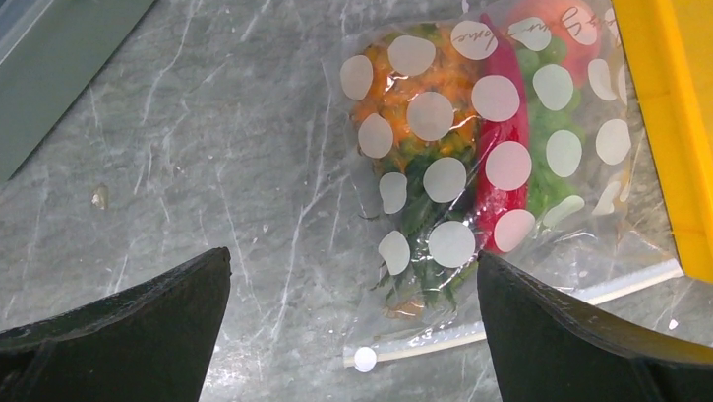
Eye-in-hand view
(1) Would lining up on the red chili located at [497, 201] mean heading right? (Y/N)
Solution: Y.
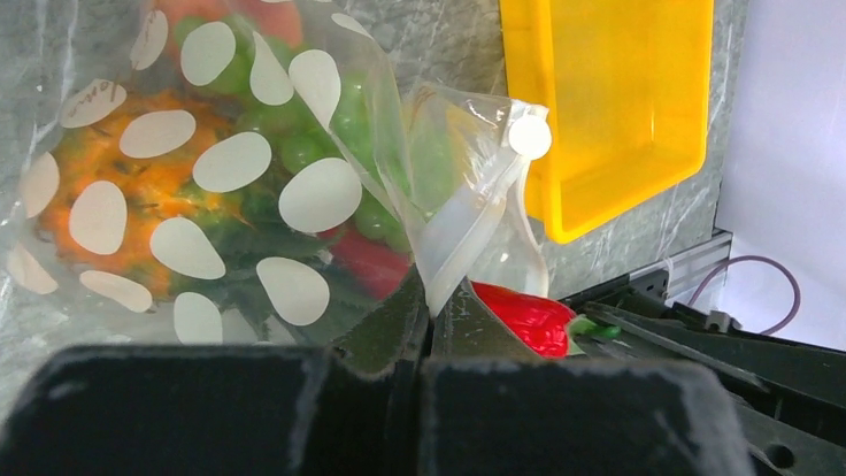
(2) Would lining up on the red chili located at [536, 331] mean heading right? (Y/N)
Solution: Y.
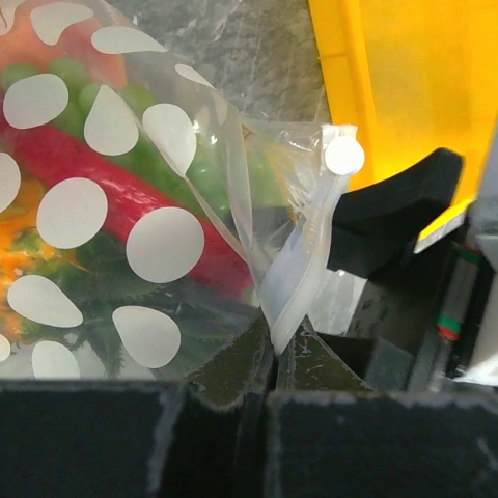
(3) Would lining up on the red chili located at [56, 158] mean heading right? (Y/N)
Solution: N.
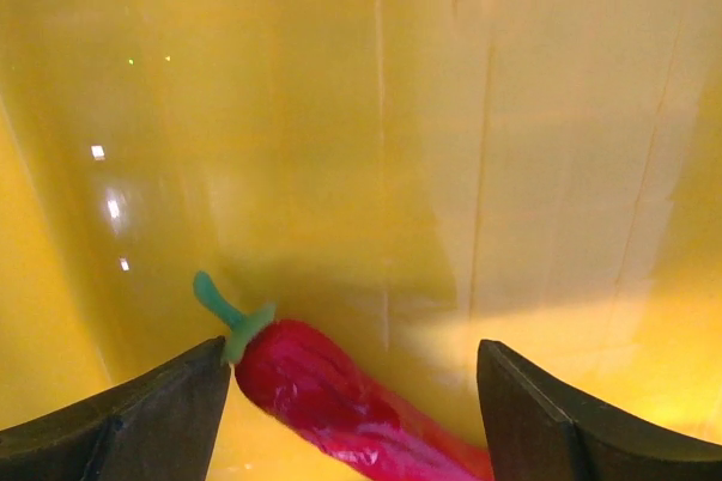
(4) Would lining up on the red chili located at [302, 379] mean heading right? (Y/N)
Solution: N.
